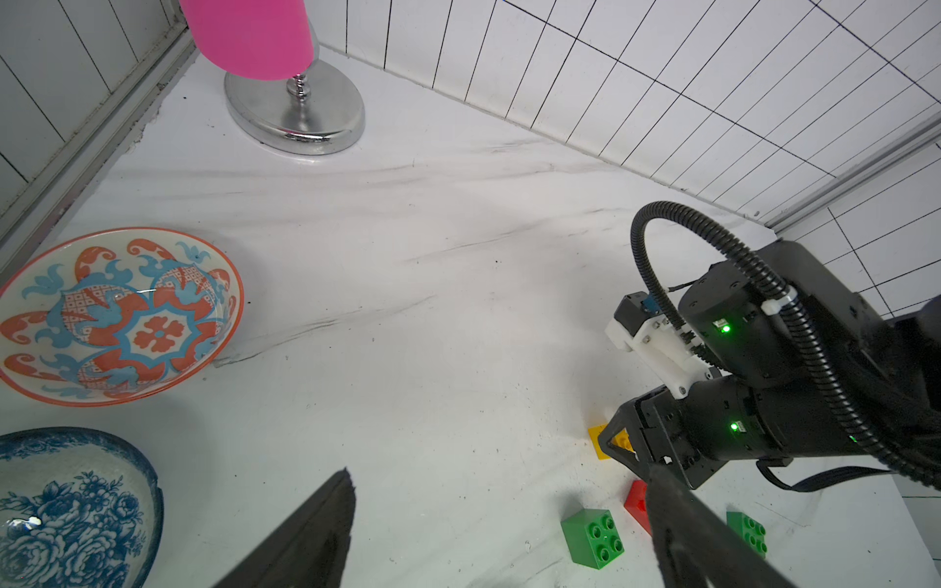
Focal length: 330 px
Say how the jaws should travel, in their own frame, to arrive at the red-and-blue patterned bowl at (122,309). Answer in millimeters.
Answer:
Left 272 millimeters, down 32 millimeters and forward 154 millimeters
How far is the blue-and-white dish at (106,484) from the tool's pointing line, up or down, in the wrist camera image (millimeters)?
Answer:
Down 103 millimeters
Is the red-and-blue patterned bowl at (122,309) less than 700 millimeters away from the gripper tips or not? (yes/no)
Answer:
Yes
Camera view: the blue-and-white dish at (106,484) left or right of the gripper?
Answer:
Left
